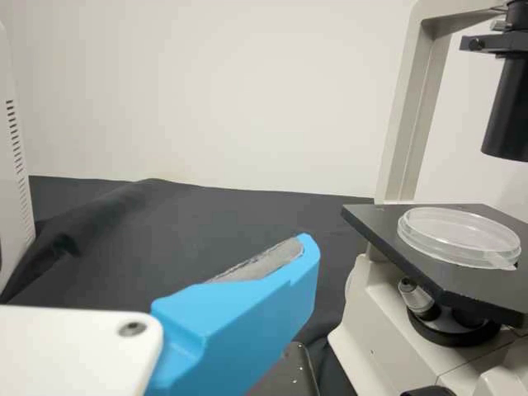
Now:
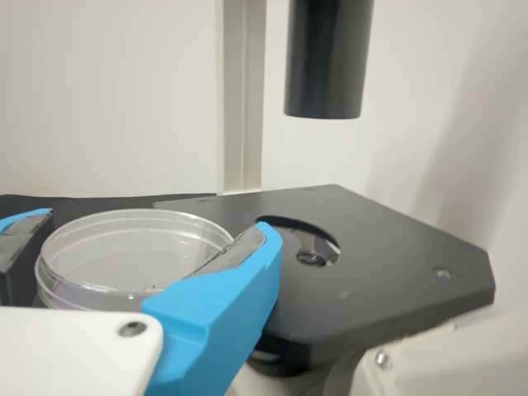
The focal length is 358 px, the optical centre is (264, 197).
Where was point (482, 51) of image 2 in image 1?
out of view
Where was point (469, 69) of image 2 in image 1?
out of view
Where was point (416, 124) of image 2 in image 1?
out of view
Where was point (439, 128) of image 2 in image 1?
out of view
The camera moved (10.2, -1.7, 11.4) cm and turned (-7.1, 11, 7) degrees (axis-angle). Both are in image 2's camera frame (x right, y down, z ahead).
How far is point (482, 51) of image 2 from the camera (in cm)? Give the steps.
Same point in image 1: out of view, so can't triangulate
Depth by eye ~ 33.9 cm
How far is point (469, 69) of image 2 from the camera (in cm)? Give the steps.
Same point in image 1: out of view, so can't triangulate
Depth by eye ~ 35.2 cm
